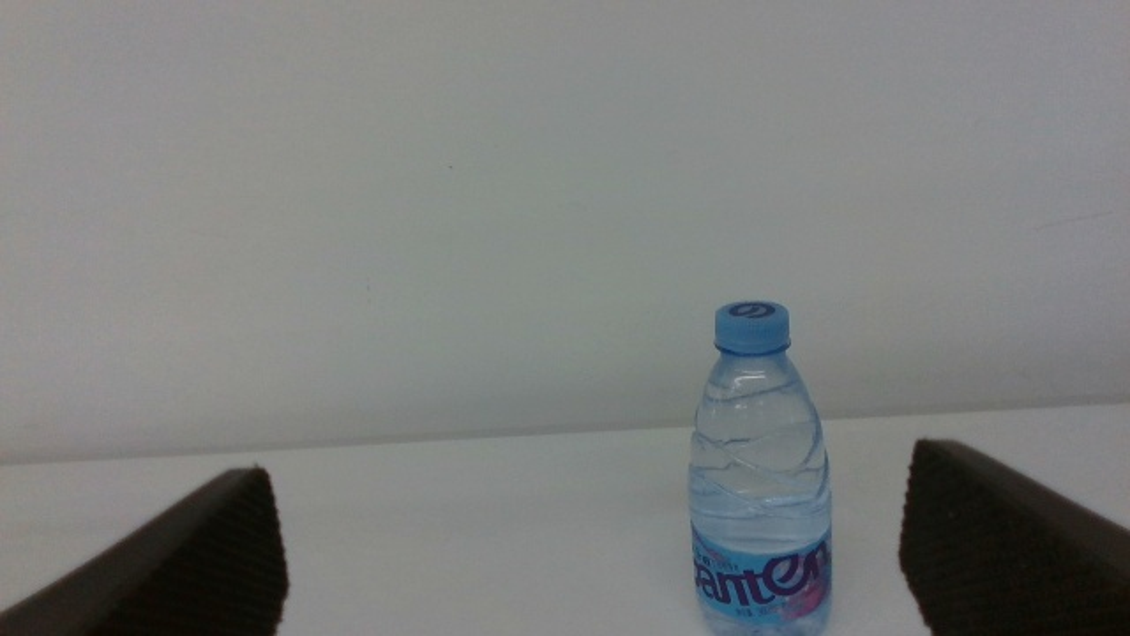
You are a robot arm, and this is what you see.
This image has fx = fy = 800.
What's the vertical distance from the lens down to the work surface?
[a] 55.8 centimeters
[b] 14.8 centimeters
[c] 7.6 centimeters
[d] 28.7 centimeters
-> d
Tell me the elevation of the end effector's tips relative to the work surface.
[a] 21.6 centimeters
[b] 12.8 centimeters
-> a
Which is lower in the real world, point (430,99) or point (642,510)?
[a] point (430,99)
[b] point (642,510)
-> b
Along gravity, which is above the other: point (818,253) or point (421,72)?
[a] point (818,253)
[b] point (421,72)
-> b
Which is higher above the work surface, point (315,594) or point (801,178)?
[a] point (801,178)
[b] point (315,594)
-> a
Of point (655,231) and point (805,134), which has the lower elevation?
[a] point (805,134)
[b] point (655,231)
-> b
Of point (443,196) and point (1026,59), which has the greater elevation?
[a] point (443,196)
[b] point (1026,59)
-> b
